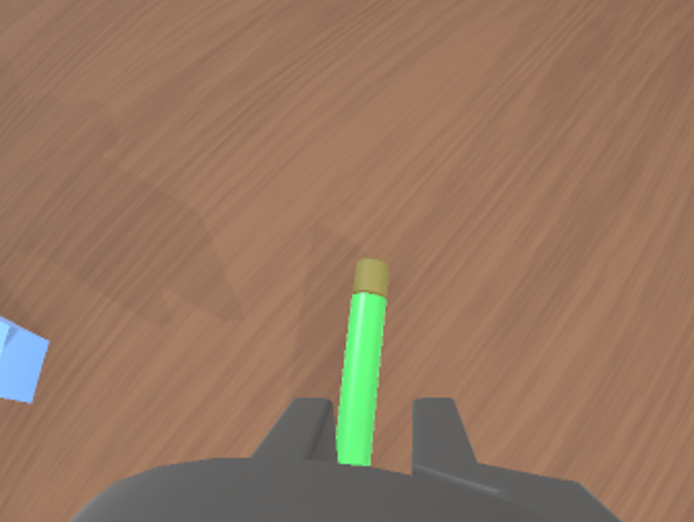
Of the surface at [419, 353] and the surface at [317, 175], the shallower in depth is the surface at [419, 353].
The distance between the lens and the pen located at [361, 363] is 14 cm.
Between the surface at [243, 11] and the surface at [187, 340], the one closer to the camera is the surface at [187, 340].
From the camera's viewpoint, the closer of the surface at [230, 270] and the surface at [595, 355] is the surface at [595, 355].
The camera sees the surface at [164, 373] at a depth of 15 cm.
